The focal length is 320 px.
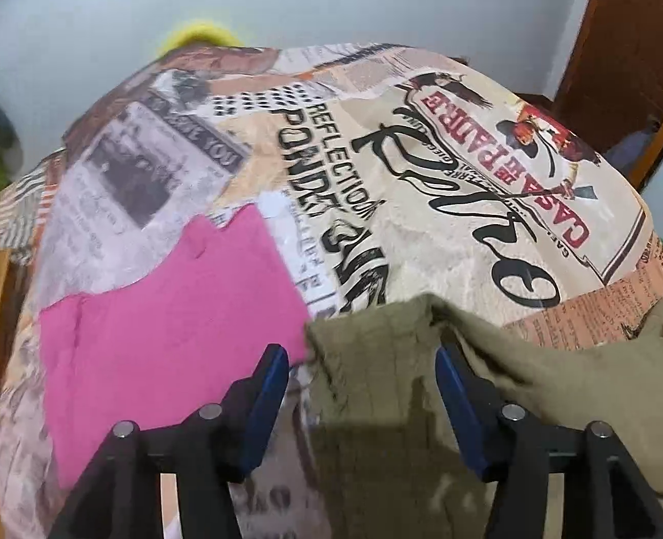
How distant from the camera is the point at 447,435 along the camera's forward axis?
0.452ft

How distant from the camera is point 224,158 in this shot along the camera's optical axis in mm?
322

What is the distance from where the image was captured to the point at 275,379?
0.10m

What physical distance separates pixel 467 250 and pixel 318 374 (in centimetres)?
14.1

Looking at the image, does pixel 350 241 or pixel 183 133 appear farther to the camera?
pixel 183 133

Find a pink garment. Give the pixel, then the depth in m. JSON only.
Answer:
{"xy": [155, 325], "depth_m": 0.205}

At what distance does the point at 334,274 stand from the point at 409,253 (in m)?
0.05

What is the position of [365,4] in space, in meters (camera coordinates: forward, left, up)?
(0.958, -0.104, 1.095)

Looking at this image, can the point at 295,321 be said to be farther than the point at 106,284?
No

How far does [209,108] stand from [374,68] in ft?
0.77

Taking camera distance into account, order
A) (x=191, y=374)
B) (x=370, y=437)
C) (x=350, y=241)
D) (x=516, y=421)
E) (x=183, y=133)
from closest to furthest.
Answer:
(x=516, y=421) → (x=370, y=437) → (x=191, y=374) → (x=350, y=241) → (x=183, y=133)

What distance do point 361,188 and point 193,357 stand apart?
0.705ft

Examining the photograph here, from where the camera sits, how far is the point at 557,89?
4.945 ft

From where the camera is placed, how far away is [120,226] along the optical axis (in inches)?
11.39

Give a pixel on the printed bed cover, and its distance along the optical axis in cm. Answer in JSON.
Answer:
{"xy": [463, 196], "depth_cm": 26.3}

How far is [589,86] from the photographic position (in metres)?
1.24

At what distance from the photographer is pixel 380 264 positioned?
0.20 metres

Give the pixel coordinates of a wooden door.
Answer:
(633, 43)

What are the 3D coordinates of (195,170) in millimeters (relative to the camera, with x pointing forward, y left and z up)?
(322, 156, 111)

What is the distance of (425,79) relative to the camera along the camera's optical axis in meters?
0.35
